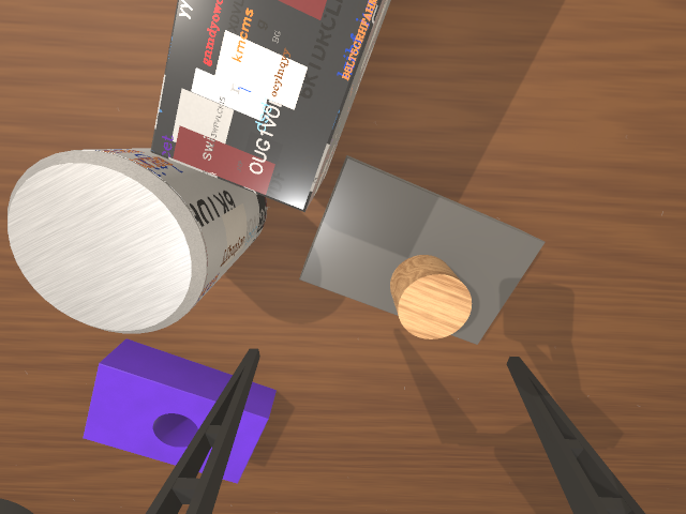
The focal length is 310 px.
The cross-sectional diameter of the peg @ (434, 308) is 0.041 m.
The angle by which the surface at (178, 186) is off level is 89°.
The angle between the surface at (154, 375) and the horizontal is 89°.
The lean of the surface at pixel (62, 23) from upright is 90°.
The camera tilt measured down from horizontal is 70°.
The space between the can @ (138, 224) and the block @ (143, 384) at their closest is 0.103 m.
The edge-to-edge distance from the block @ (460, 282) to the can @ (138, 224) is 0.036 m.
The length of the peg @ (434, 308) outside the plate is 0.031 m.
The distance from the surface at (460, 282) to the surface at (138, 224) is 0.150 m.
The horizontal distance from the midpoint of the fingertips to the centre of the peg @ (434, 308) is 0.041 m.
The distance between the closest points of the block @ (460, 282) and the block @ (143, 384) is 0.125 m.
